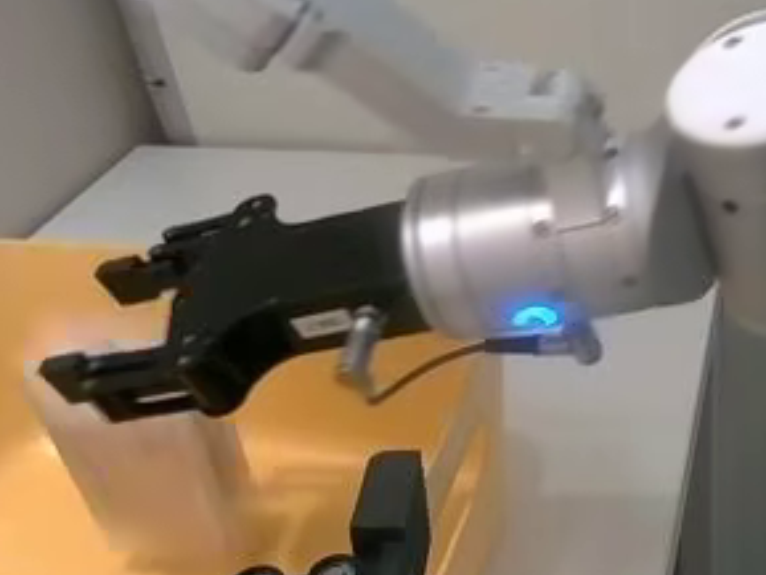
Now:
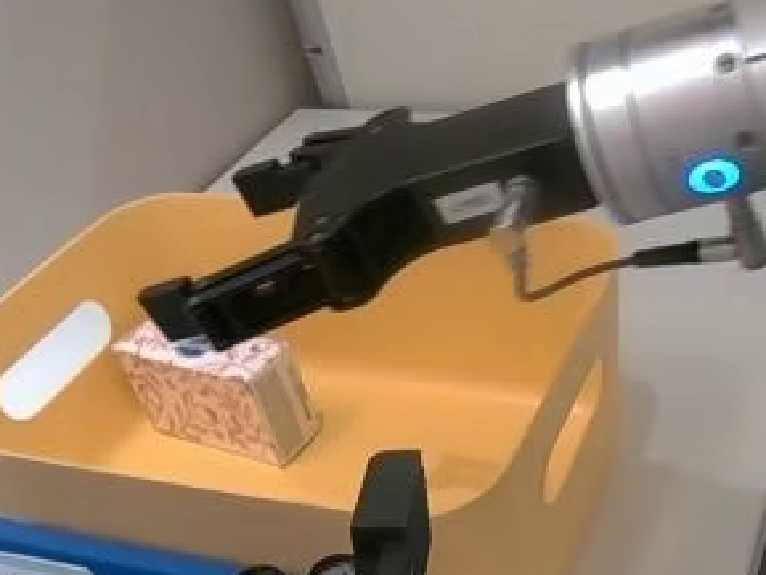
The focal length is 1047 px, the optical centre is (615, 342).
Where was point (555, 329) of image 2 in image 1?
[433, 386]
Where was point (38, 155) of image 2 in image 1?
out of view
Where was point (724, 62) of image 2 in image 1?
moved
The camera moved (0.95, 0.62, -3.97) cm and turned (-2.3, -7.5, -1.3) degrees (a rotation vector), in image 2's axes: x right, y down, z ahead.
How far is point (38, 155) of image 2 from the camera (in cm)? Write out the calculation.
Match in image 1: out of view, so can't triangulate
Depth by eye ≈ 67.5 cm
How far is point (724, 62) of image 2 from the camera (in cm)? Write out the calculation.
Match in image 1: it moved, so can't triangulate
Depth by eye ≈ 27.7 cm
